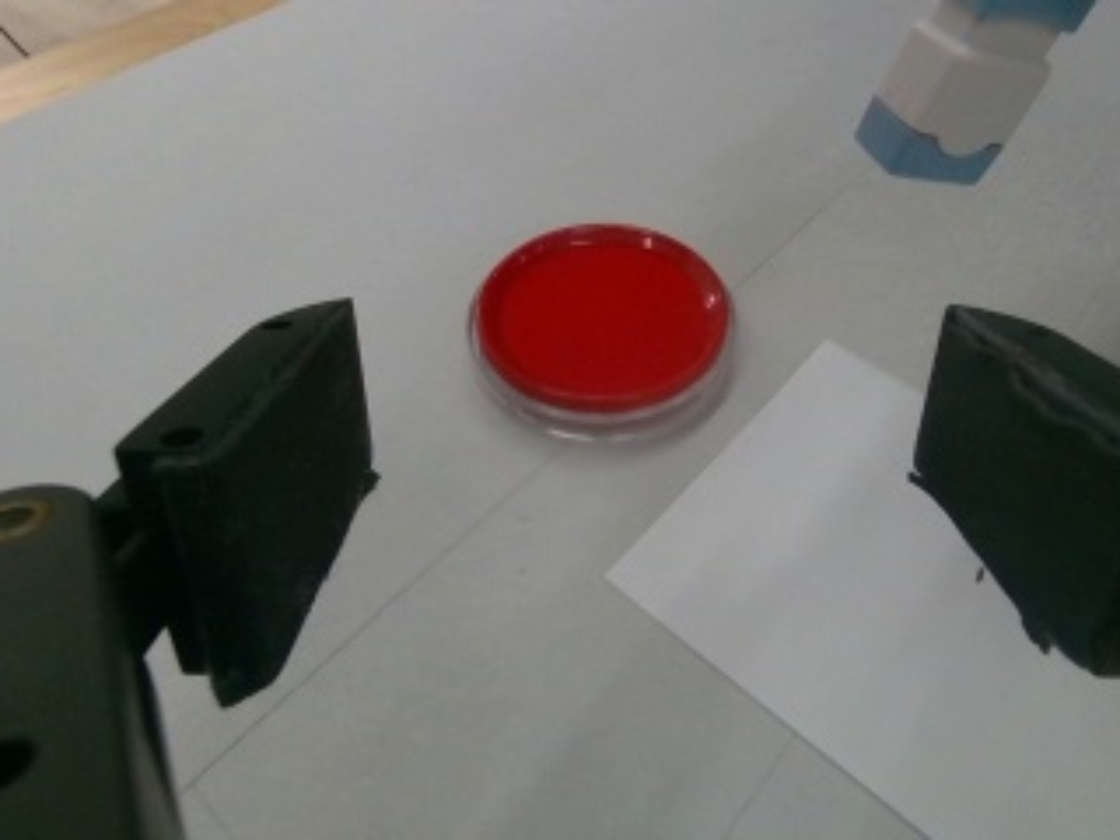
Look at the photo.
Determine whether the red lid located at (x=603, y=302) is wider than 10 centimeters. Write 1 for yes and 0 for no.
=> 0
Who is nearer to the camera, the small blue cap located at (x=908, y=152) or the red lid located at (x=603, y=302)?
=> The small blue cap is closer.
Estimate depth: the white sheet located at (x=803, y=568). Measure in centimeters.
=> It's about 19.2 centimeters away.
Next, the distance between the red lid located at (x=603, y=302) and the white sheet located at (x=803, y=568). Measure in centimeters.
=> Best guess: 9.9 centimeters.
